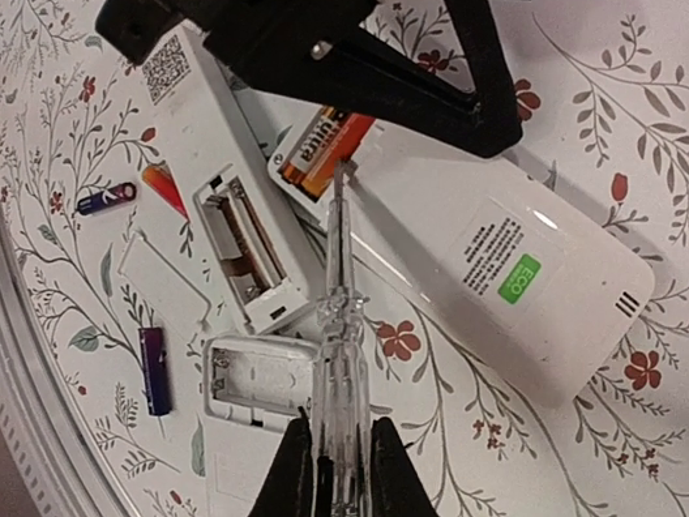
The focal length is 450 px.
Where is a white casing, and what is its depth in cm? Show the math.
Pixel: (426, 196)
Opposite edges: (435, 315), (536, 183)
Apparent span = √((536 − 435)² + (315 − 183)²) = 166 px
Real span ≈ 5.1 cm
Distance from the camera = focal length × real span ÷ apparent span = 450 × 5.1 ÷ 166 = 13.8 cm
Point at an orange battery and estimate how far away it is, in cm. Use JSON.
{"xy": [347, 141], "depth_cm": 15.7}
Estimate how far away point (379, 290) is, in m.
0.159
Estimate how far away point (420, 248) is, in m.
0.138
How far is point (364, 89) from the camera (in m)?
0.112
